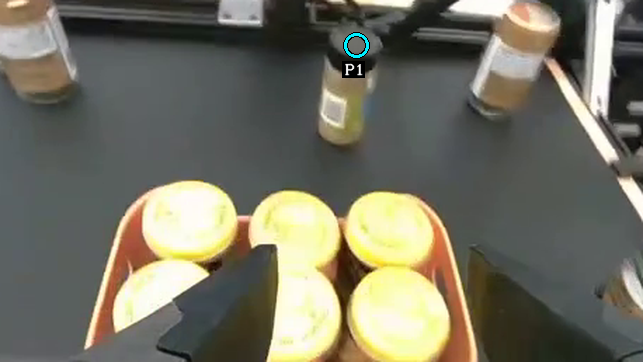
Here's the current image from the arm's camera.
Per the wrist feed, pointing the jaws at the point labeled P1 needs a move up.
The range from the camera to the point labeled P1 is 38.5 centimetres.
